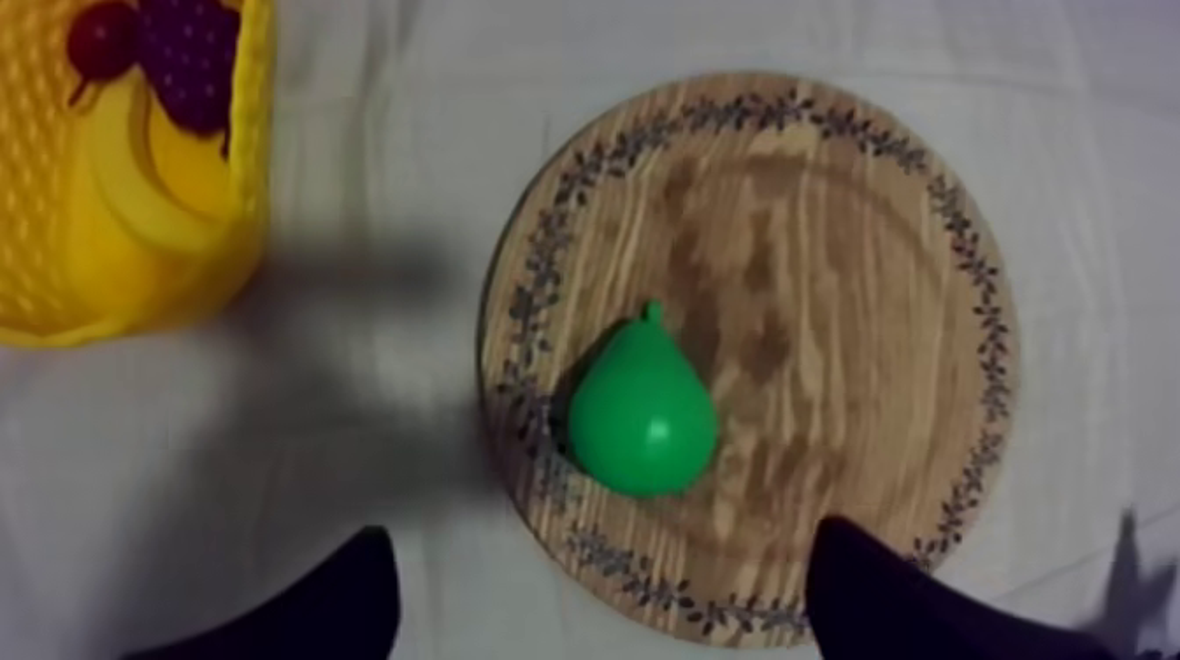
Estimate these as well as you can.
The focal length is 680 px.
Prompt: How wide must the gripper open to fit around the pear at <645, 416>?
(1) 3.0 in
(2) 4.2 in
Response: (1)

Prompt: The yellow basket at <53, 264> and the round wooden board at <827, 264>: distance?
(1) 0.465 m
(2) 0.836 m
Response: (1)

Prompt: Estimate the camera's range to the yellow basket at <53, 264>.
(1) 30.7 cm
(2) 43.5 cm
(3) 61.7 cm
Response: (1)

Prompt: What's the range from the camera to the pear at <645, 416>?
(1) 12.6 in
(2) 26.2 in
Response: (1)

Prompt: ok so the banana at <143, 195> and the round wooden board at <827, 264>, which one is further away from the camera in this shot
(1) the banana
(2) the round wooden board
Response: (2)

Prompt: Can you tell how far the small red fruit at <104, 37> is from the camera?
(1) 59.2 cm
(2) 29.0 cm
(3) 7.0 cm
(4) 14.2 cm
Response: (2)

